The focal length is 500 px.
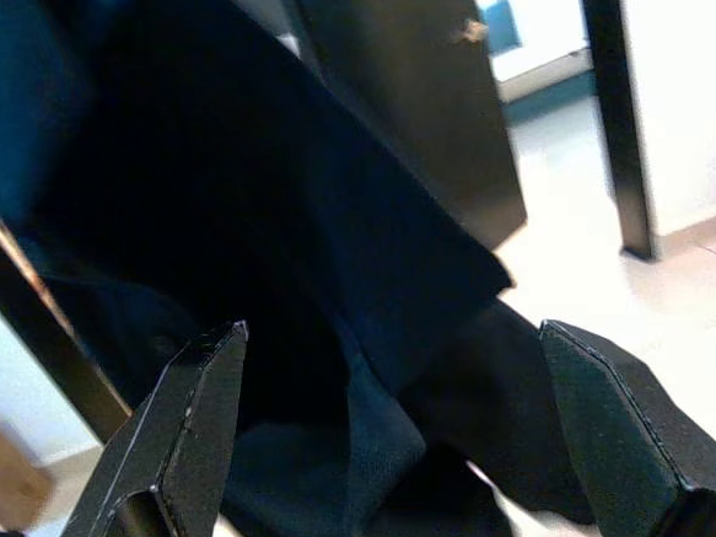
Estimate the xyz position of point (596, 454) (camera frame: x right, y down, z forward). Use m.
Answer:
(0.041, 0.032, 0.087)

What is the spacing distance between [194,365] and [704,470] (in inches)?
3.11

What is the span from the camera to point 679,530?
7.0cm

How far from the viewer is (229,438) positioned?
3.67 inches

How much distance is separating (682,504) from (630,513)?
0.038 ft

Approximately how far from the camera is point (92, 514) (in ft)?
0.22

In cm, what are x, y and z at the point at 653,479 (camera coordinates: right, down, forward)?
(4.2, 3.0, 7.2)

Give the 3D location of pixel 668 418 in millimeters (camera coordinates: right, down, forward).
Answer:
(48, 23, 77)

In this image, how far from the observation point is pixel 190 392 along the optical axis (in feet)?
0.26

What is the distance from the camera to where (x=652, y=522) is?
2.85 inches

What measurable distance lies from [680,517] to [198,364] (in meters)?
0.08

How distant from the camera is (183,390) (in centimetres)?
7.9

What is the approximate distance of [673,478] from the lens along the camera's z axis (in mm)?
69

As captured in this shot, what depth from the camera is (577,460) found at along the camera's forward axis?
0.09m

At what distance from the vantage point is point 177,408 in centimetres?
7.6

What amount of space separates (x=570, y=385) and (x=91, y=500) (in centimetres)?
8.4
